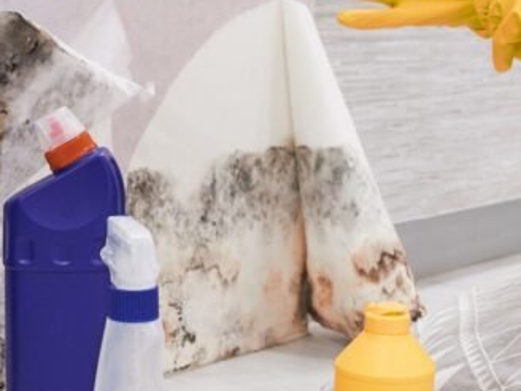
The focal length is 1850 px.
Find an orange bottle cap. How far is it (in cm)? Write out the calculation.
Pixel: (64, 139)
Endpoints: (54, 112), (72, 162)
Apparent size = sqrt((72 - 54)**2 + (162 - 112)**2) = 53 px
Real size ~ 3.8 cm
Depth = focal length * real size / apparent size = 1850 * 3.8 / 53 = 132.6 cm
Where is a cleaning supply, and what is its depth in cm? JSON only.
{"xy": [54, 320], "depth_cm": 131.0}
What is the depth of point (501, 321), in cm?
134.3
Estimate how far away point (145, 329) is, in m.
1.19
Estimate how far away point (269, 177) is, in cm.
172.3
